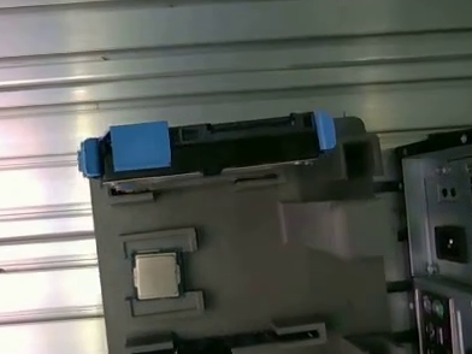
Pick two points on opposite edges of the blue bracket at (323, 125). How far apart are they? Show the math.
Actual size ≈ 1.8 cm
Edges: (321, 111), (329, 150)
Size in pixels = √((329 - 321)² + (150 - 111)²) = 40 px
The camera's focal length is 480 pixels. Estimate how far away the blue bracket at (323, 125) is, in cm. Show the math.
Distance = focal length × actual size / size in pixels = 480 × 1.8 / 40 = 21.6 cm
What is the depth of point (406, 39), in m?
0.382
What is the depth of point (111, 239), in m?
0.361
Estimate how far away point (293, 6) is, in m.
0.381
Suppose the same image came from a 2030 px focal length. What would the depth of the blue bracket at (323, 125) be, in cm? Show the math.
Distance = focal length × actual size / size in pixels = 2030 × 1.8 / 40 = 91.3 cm
